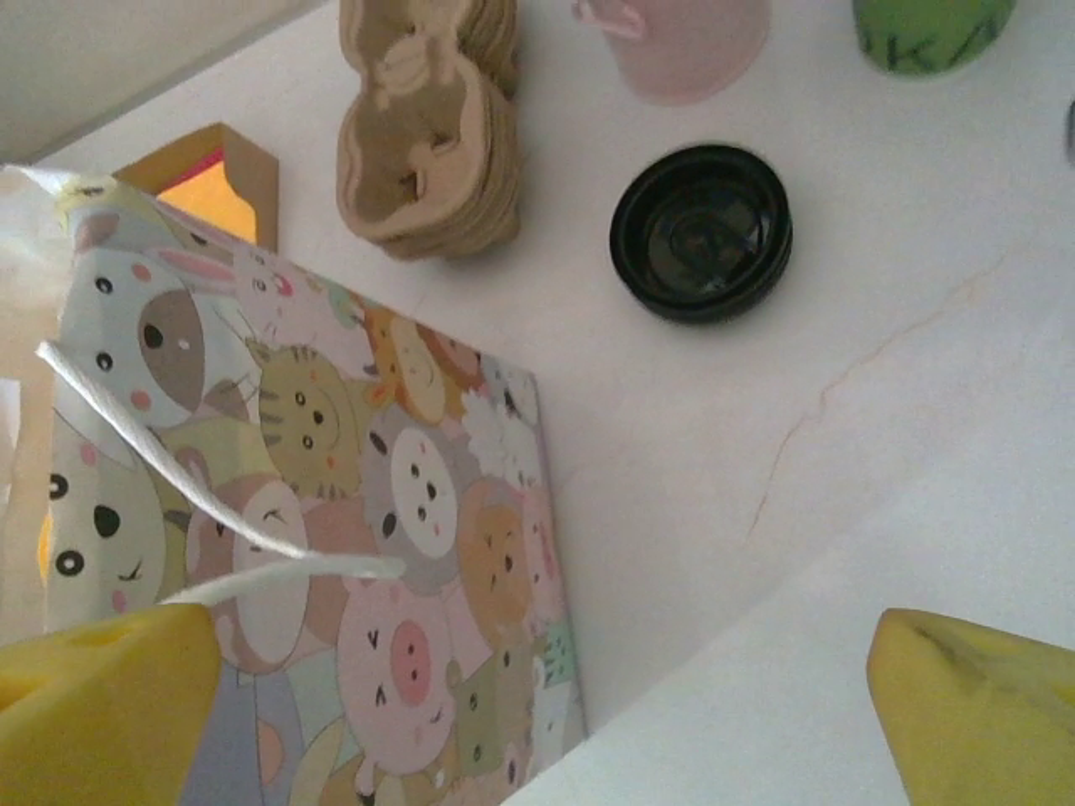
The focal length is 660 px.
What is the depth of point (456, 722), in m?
0.23
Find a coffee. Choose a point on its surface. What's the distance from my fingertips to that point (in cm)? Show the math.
Where the fingertips would meet: pixel (543, 639), depth ≈ 9.4 cm
Coffee: pixel (701, 232), depth ≈ 34.7 cm
Forward = object depth − fingertip depth = 34.7 − 9.4 = 25.3 cm
Right of the fingertips ≈ 8.7 cm
Down from the fingertips ≈ -12.3 cm
Straight-line distance = √(forward² + right² + down²) = √(25.3² + 8.7² + (-12.3)²) = 29.4 cm
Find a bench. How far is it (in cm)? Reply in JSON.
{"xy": [874, 387], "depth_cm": 31.8}
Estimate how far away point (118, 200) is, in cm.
18.0
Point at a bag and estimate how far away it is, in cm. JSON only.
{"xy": [388, 506], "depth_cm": 23.4}
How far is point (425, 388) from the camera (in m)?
0.28
